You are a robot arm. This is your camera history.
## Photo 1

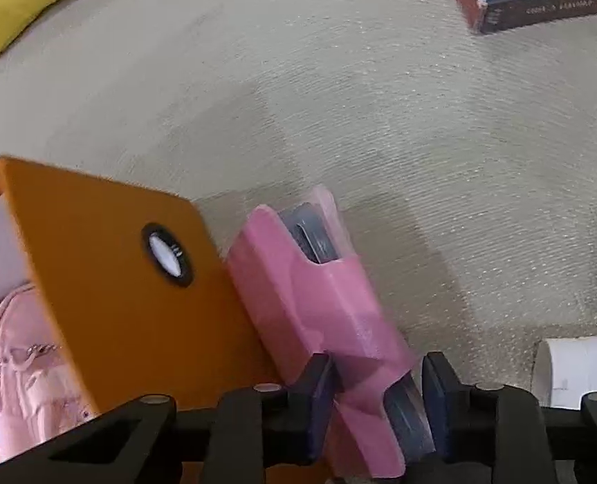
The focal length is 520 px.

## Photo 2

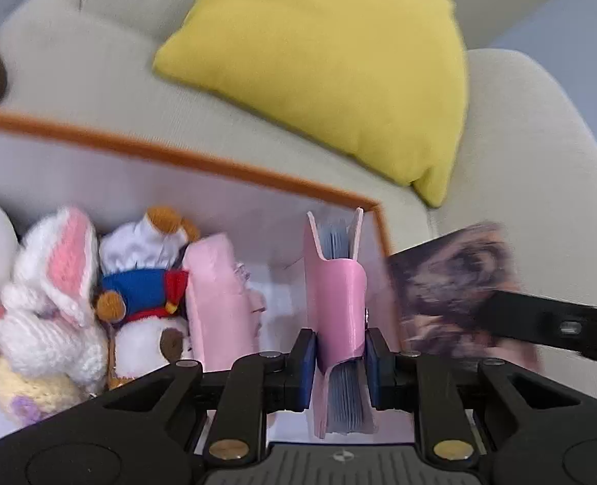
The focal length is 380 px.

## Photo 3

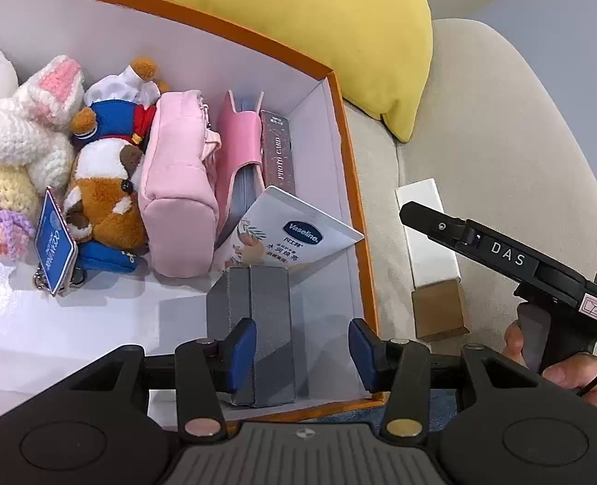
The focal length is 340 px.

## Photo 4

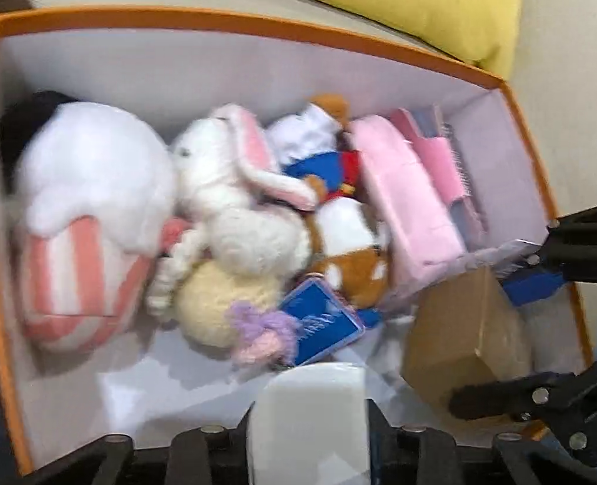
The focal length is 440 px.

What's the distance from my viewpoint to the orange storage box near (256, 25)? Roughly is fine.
17 cm.
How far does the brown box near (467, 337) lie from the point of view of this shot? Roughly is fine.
19 cm.
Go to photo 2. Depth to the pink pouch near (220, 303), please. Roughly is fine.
19 cm.
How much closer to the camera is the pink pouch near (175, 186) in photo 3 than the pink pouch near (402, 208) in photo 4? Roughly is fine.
8 cm.
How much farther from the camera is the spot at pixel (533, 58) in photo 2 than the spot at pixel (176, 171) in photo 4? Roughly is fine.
53 cm.
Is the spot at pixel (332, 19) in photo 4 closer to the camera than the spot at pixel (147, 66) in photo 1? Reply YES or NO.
NO.
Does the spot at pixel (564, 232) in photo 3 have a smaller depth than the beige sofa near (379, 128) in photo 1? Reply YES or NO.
NO.
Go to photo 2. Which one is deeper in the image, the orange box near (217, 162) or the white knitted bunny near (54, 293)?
The orange box.
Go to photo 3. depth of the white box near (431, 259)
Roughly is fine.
40 cm.
